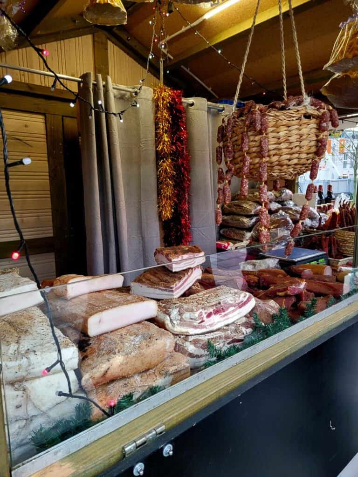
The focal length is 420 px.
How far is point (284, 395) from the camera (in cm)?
141.7
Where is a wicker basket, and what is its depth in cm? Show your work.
Location: (281, 143)
Endpoints: (232, 163), (328, 132)
Size in the image = √((328 − 232)² + (163 − 132)²) = 101 px
Actual size ≈ 36.9 cm
Depth = focal length × actual size ÷ size in the image = 420 × 36.9 ÷ 101 = 153.4 cm
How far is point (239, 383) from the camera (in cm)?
128.9
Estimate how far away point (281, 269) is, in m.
1.896
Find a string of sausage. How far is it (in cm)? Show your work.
Location: (314, 165)
Endpoints: (290, 254), (330, 106)
Size in the image = √((330 − 290)² + (254 − 106)²) = 153 px
Actual size ≈ 57.9 cm
Depth = focal length × actual size ÷ size in the image = 420 × 57.9 ÷ 153 = 158.9 cm
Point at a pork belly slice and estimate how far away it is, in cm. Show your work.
Location: (102, 311)
Endpoints: (53, 313), (157, 308)
Size in the image = √((157 − 53)² + (313 − 308)²) = 104 px
Actual size ≈ 31.0 cm
Depth = focal length × actual size ÷ size in the image = 420 × 31.0 ÷ 104 = 125.2 cm
